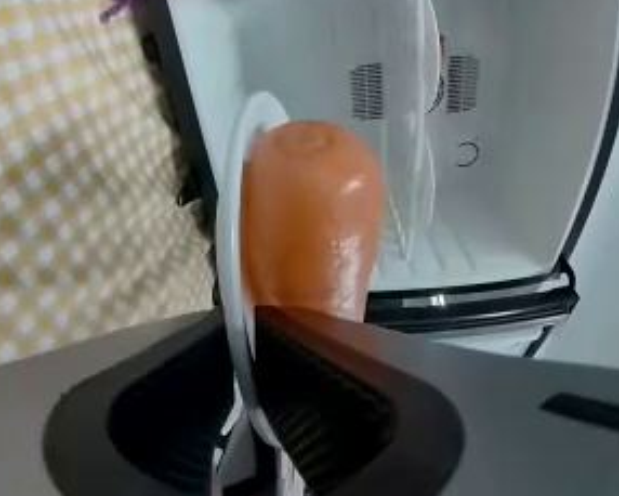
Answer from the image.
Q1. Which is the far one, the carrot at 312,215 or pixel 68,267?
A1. I think pixel 68,267.

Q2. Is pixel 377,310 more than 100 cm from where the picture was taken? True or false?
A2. False.

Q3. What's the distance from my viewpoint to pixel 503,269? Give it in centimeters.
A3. 40.5 cm from the camera.

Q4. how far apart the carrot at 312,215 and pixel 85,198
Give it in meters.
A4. Straight line: 0.158 m.

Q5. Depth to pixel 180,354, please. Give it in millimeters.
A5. Roughly 85 mm.

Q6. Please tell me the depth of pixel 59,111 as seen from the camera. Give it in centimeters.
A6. Estimated at 14.4 cm.

